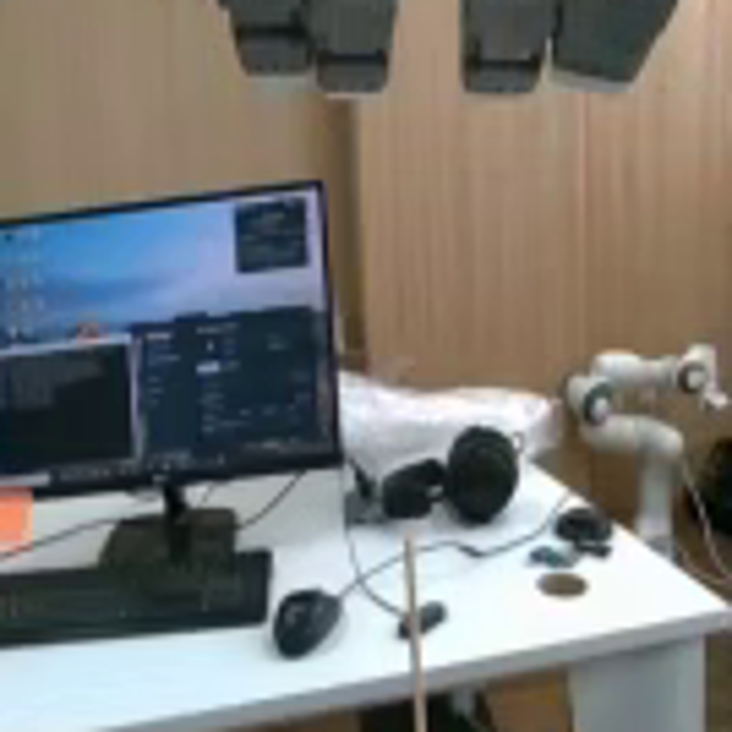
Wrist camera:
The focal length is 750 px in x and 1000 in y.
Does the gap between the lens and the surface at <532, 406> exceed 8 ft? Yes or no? no
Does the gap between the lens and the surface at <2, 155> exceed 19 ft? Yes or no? no
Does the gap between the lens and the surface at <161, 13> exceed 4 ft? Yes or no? yes
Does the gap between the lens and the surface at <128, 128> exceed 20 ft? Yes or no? no
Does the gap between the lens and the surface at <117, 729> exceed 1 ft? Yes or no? yes
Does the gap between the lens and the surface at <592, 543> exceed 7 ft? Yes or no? no
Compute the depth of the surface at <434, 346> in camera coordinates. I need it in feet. 9.0
